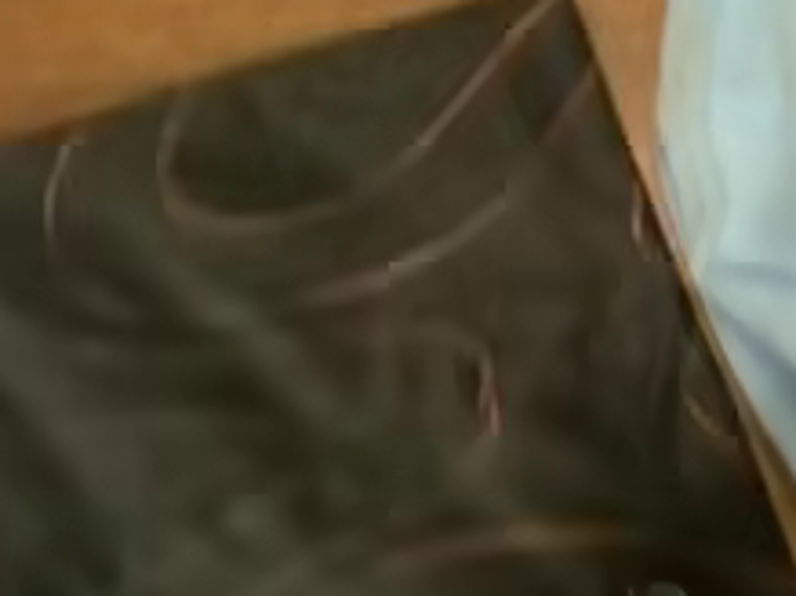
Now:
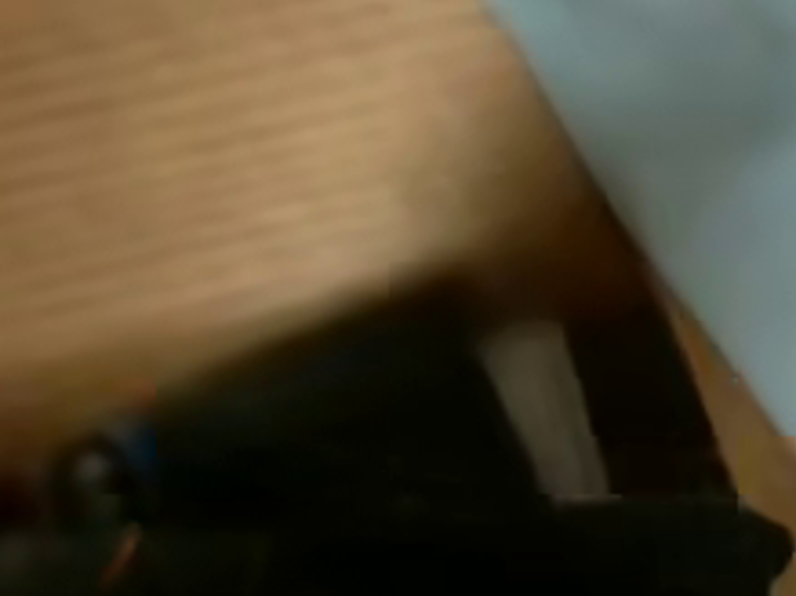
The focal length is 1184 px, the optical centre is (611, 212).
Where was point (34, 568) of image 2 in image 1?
out of view
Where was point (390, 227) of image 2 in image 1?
out of view
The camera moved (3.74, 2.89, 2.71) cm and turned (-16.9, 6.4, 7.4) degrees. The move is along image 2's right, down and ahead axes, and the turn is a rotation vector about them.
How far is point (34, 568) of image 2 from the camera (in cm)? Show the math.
Same point in image 1: out of view, so can't triangulate
Depth ≈ 19.6 cm
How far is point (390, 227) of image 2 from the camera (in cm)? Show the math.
Same point in image 1: out of view, so can't triangulate
Depth ≈ 19.7 cm
